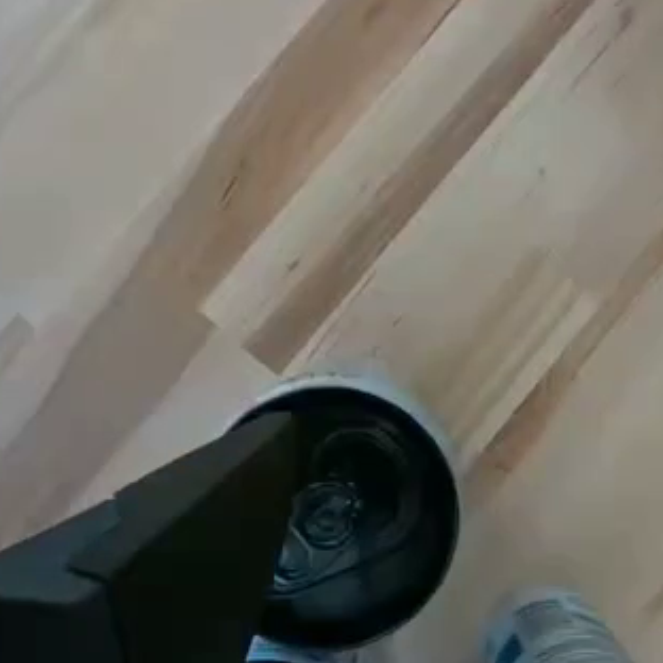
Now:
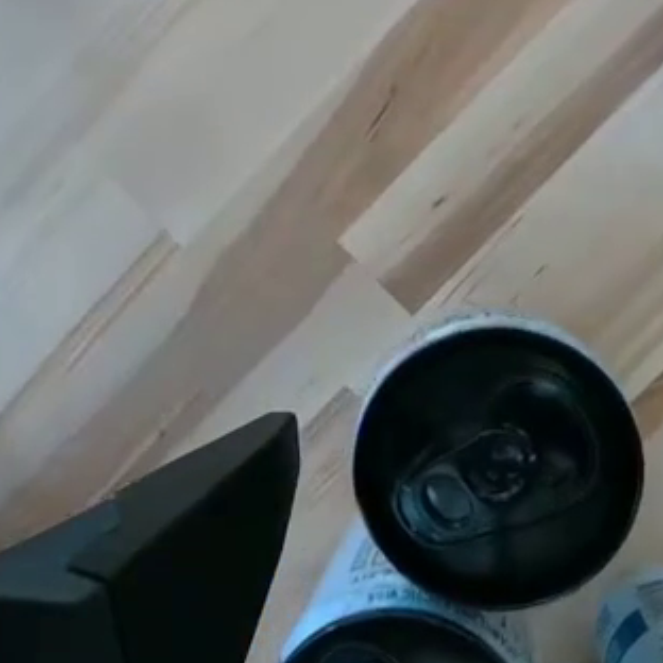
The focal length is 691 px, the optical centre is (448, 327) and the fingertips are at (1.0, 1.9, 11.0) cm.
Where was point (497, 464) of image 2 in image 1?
[327, 514]
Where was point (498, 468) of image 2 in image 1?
[328, 517]
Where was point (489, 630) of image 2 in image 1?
out of view
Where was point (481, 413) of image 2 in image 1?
[310, 467]
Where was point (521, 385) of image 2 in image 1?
[344, 439]
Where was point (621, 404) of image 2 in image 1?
[435, 448]
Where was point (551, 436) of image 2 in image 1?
[373, 484]
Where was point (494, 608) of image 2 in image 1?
[339, 649]
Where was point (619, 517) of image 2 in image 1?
[441, 553]
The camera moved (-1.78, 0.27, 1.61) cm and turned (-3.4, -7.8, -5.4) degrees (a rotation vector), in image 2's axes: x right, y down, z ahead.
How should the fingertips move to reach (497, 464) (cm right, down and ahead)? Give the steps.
Same point in image 1: (327, 514)
Lens distortion: small
Without the rotation = (327, 514) rotated by (3.4, 7.8, 5.4) degrees = (409, 461)
Shift in x = 409 - 497 = -88 px
Pixels from centre = 409 - 448 = -39 px
Depth = (focal length * move right - pixels from centre * move ahead) / shift = (691 * (-1.78) - (-39) * 1.61) / (-88) = (-1229.98 - (-62.79)) / (-88) = -1167.19 / (-88) = 13.3 cm
Right of the camera = (x - centre x) * depth / focal length = (497 - 448) * 13.3 / 691 = 0.9 cm
Down from the camera = (y - centre y) * depth / focal length = (464 - 327) * 13.3 / 691 = 2.6 cm
Offset = (right, down, depth) - fingertips = (0.9, 2.6, 13.3) - (1.0, 1.9, 11.0) = (-0.1, 0.7, 2.3) cm
Between the fingers? no
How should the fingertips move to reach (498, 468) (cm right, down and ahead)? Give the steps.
Same point in image 1: (328, 517)
Lens distortion: small
Without the rotation = (328, 517) rotated by (3.4, 7.8, 5.4) degrees = (409, 464)
Shift in x = 409 - 498 = -89 px
Pixels from centre = 409 - 448 = -39 px
Depth = (focal length * move right - pixels from centre * move ahead) / shift = (691 * (-1.78) - (-39) * 1.61) / (-89) = (-1229.98 - (-62.79)) / (-89) = -1167.19 / (-89) = 13.1 cm
Right of the camera = (x - centre x) * depth / focal length = (498 - 448) * 13.1 / 691 = 0.9 cm
Down from the camera = (y - centre y) * depth / focal length = (468 - 327) * 13.1 / 691 = 2.7 cm
Offset = (right, down, depth) - fingertips = (0.9, 2.7, 13.1) - (1.0, 1.9, 11.0) = (-0.1, 0.8, 2.1) cm
Between the fingers? no
